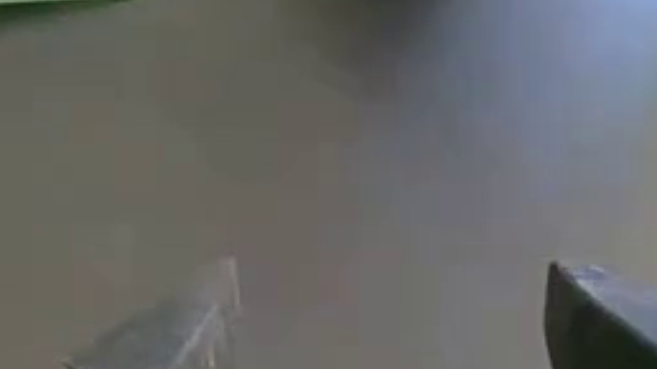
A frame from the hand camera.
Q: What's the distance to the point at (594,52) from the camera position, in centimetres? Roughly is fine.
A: The depth is 37 cm.
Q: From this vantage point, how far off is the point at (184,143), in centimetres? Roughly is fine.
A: About 29 cm.
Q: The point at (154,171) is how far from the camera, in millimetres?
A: 274 mm or so.
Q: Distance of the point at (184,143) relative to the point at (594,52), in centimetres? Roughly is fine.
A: Estimated: 20 cm.
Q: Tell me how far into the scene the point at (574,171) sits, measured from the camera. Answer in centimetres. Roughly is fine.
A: About 30 cm.
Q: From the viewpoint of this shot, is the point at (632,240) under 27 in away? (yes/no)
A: Yes
